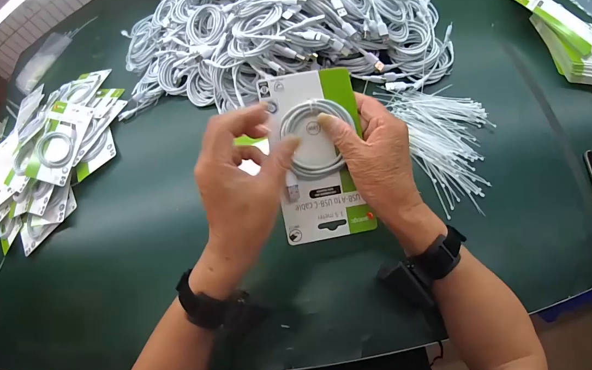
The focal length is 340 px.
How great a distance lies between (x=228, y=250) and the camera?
0.994 ft

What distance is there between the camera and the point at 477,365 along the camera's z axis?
291 millimetres

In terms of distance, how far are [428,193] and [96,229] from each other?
0.567 m

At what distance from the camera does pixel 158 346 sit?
0.301 metres

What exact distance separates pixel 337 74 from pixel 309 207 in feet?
0.485

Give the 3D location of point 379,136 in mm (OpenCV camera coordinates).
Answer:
(84, -49, 329)

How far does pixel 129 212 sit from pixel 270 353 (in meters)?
0.357

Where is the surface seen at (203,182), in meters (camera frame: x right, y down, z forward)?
(-0.081, -0.003, 0.292)

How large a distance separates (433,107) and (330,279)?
0.302 m

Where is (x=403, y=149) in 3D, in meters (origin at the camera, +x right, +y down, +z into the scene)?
(0.107, -0.038, 0.325)

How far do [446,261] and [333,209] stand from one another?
0.132m

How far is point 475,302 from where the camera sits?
0.296 metres

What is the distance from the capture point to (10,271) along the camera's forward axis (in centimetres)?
53.3

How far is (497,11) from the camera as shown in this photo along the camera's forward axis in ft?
1.783

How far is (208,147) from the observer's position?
0.947 feet

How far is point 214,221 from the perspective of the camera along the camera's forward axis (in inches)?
11.86

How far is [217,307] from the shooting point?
0.311 meters
